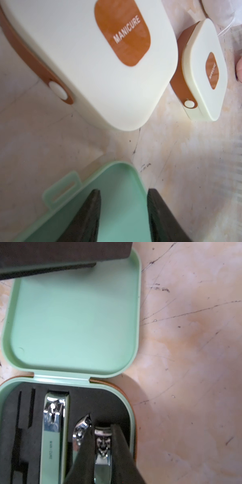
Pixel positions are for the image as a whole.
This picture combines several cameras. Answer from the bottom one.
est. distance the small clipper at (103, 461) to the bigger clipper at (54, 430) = 1.7in
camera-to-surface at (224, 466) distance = 4.6in
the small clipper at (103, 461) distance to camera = 4.0in
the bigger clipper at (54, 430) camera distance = 3.8in
